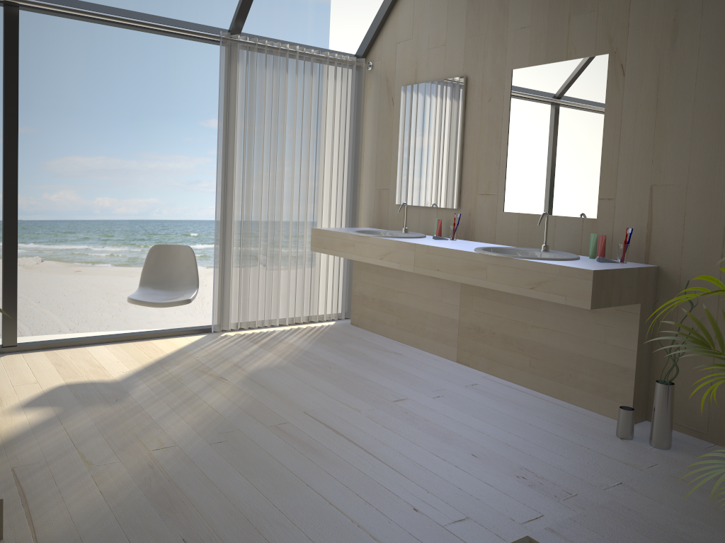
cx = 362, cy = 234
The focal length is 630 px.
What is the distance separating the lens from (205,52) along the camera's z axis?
14111mm

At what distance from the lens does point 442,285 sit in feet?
13.5

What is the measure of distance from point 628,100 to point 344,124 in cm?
226

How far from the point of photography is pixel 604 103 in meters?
3.30

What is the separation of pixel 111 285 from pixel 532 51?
1221cm

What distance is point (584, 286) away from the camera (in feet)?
9.12

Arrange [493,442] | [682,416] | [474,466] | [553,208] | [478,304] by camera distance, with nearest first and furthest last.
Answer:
[474,466] < [493,442] < [682,416] < [553,208] < [478,304]

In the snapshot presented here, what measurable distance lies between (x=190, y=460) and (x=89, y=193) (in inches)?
483

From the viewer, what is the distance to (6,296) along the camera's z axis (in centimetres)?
374

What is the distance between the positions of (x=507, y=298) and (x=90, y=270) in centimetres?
1197

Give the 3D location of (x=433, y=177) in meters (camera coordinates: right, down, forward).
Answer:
(0.49, -0.39, 4.34)

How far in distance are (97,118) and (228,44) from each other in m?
10.3

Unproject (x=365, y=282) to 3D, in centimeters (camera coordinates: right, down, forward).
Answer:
(2, 37, 481)

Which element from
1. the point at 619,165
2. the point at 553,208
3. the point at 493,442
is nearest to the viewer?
the point at 493,442

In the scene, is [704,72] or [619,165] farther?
[619,165]

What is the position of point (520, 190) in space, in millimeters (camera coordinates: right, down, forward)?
(947, -260, 3753)

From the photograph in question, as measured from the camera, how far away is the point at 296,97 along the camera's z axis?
459 centimetres

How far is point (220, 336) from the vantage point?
4397 millimetres

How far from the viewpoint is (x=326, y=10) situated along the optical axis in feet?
48.6

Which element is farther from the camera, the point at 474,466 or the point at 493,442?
the point at 493,442

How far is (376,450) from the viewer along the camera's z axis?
2.61 m

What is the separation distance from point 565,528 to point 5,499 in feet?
6.09

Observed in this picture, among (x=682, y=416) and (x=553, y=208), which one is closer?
(x=682, y=416)
